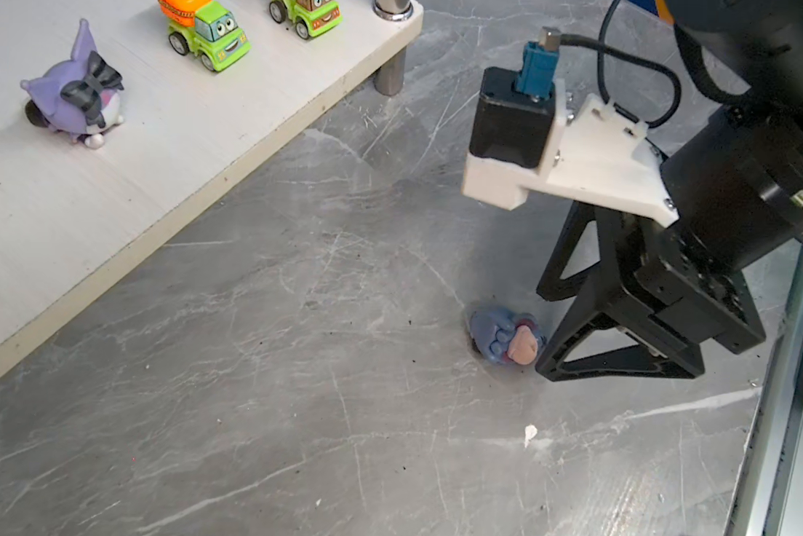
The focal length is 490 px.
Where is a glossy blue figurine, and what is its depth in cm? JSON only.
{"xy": [506, 334], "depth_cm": 29.7}
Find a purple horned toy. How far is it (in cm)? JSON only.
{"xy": [75, 97], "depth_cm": 23.4}
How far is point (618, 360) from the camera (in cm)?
25.0
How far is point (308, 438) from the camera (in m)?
0.276
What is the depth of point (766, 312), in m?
0.373
